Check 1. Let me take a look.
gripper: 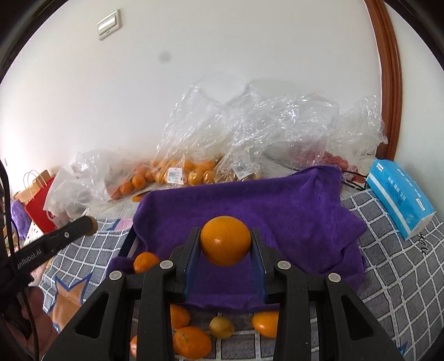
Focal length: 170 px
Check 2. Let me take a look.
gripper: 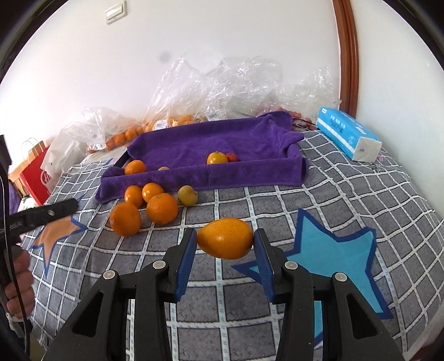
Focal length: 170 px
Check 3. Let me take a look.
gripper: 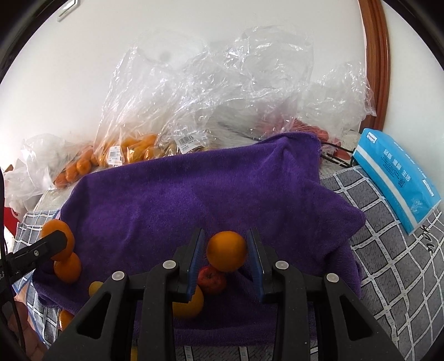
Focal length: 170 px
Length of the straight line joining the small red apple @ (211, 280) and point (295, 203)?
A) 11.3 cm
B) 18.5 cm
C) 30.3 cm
A)
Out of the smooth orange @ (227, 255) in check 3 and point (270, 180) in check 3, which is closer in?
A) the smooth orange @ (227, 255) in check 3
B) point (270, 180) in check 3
A)
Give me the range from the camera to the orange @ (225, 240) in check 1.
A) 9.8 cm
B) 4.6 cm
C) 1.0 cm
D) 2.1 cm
A)
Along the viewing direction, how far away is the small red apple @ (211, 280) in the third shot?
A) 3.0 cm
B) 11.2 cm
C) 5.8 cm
B)
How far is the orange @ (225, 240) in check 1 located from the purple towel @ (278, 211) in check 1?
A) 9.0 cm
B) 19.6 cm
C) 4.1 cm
B)
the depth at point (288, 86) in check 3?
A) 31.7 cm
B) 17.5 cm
B)
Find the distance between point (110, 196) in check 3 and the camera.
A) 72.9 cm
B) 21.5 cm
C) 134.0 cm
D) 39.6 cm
B)
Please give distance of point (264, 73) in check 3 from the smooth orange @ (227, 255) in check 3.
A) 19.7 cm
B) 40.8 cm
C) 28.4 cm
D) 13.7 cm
A)
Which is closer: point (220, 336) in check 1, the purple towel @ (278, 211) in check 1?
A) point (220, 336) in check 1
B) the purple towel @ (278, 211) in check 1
A)
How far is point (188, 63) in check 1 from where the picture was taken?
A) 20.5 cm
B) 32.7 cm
B)
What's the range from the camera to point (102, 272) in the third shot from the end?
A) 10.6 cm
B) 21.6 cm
B)
